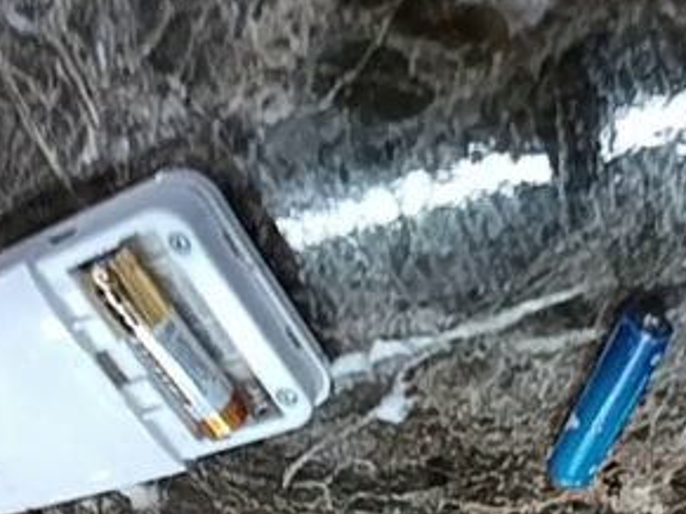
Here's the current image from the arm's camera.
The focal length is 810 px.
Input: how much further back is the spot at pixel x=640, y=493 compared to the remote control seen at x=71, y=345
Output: 0.9 inches.
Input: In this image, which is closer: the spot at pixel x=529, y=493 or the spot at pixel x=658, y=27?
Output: The spot at pixel x=658, y=27.
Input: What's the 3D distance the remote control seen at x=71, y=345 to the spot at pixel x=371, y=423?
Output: 2.5 inches.
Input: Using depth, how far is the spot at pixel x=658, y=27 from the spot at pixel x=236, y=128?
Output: 2.9 inches.
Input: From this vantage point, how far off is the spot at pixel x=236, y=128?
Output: 5.5 inches.
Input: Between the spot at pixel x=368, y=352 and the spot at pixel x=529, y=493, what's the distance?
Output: 2.1 inches.
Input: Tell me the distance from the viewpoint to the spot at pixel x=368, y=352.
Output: 6.3 inches.
